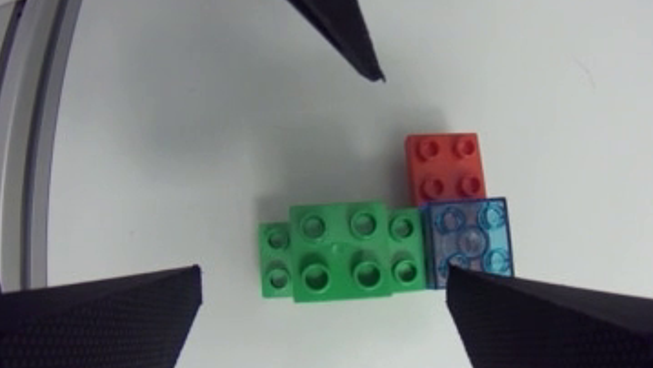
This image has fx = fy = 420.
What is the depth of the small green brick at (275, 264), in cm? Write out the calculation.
Actual size ≈ 3.0 cm
Edges: (273, 222), (277, 295)
Size in pixels = √((277 − 273)² + (295 − 222)²) = 73 px
Distance from the camera = focal length × actual size / size in pixels = 420 × 3.0 / 73 = 17.3 cm
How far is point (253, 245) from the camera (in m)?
0.19
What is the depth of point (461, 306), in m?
0.10
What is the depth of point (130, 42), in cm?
21.4
